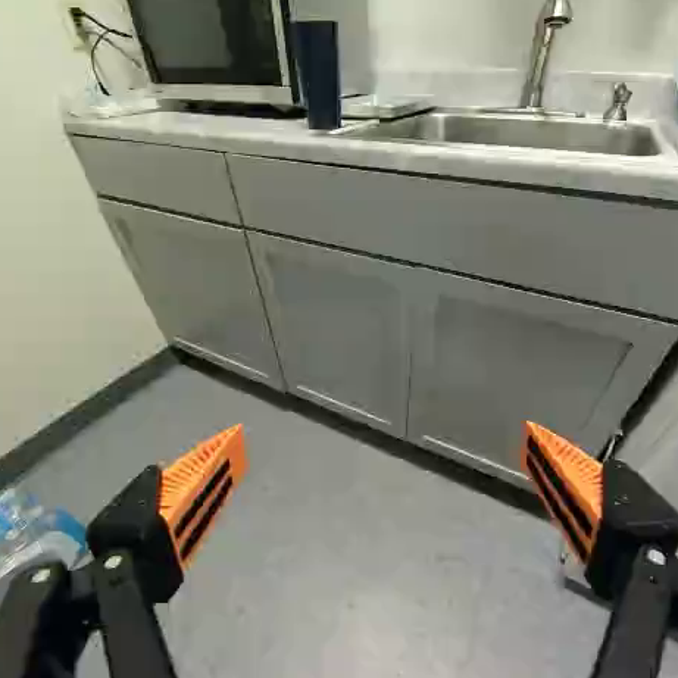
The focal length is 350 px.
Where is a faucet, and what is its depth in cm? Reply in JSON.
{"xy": [543, 49], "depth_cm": 71.1}
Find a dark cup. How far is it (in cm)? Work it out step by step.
Location: (319, 75)
Edges: (301, 76), (339, 74)
Apparent size = √((339 - 301)² + (76 - 74)²) = 38 px
Physical size ≈ 6.9 cm
Depth = focal length × physical size / apparent size = 350 × 6.9 / 38 = 63.6 cm
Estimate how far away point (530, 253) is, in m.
0.54
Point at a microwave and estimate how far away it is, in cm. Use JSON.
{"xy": [209, 38], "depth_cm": 74.6}
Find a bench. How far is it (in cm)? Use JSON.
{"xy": [486, 165], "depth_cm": 49.9}
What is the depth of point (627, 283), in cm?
49.6
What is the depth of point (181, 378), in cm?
124.1
